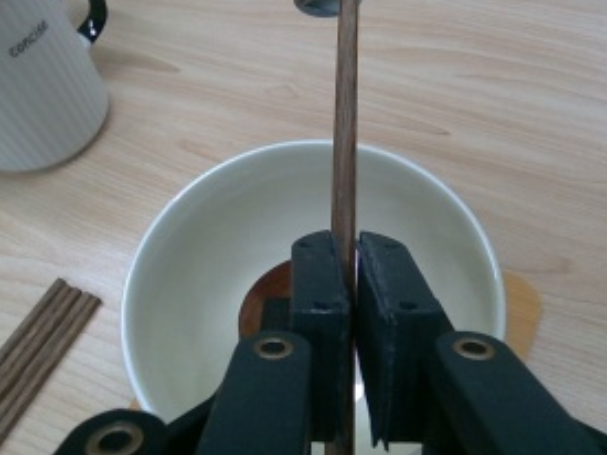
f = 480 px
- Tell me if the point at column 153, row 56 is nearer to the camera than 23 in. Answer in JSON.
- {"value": true}
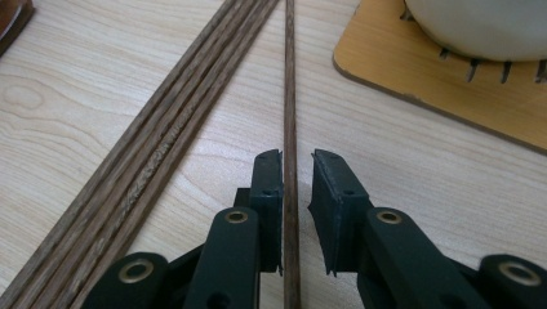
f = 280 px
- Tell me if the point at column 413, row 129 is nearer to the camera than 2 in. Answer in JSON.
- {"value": false}
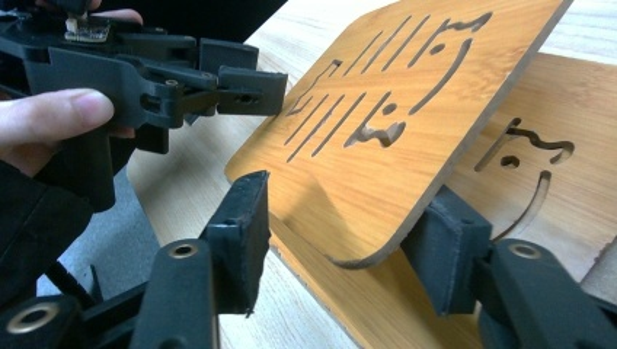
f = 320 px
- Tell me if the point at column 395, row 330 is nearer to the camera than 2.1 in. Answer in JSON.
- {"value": false}
